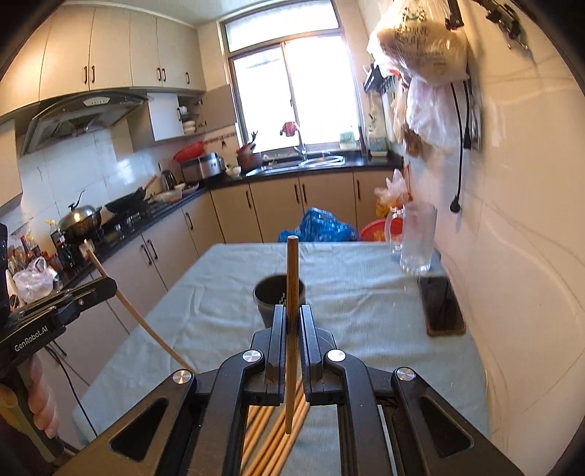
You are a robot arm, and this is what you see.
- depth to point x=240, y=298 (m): 0.496
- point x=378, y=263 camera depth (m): 0.528
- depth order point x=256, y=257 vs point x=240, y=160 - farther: point x=240, y=160
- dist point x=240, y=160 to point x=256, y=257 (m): 1.453
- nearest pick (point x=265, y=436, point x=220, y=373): point x=220, y=373
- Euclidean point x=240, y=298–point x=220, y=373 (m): 0.442
